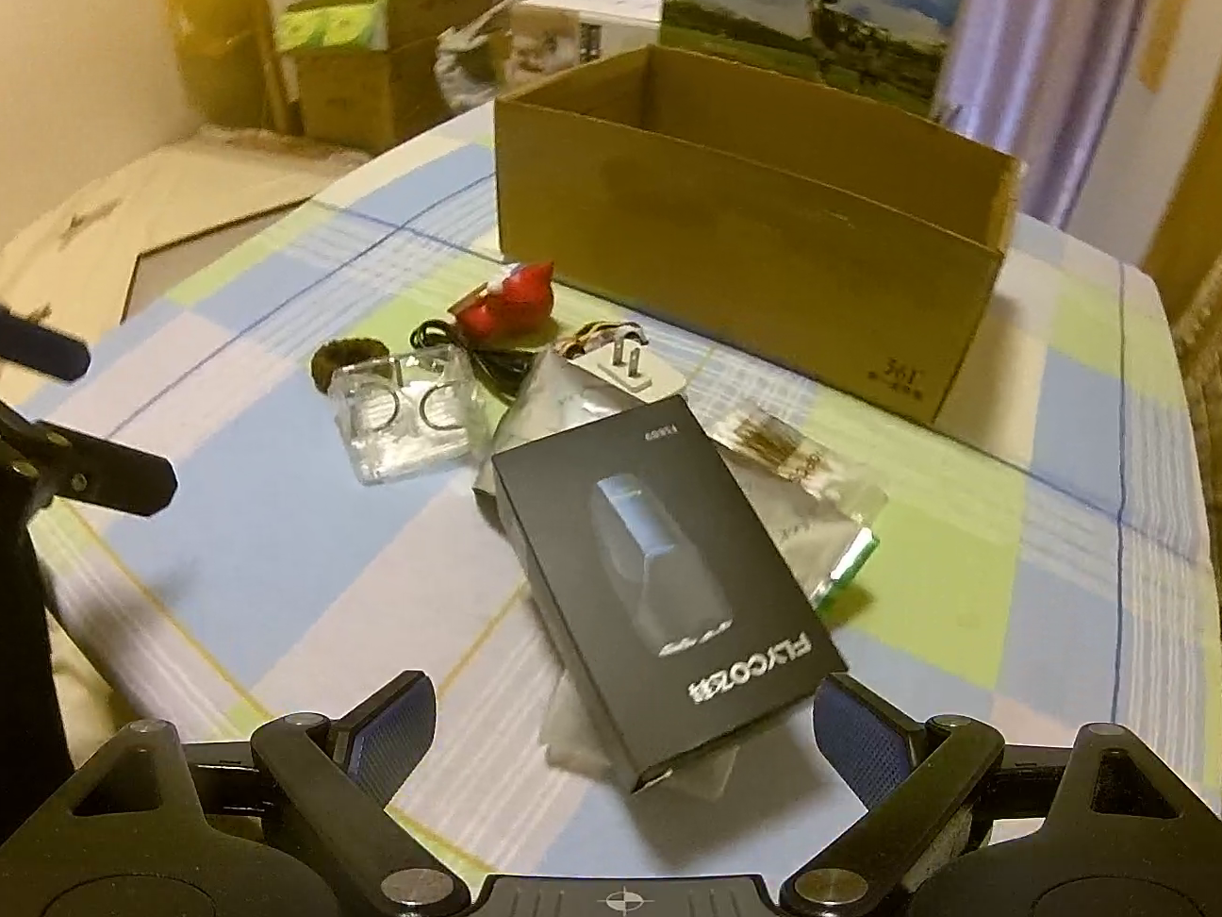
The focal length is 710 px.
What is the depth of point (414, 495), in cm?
35.7
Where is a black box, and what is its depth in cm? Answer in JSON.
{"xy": [680, 621], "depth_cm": 22.6}
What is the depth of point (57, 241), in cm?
108.6
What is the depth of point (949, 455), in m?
0.407
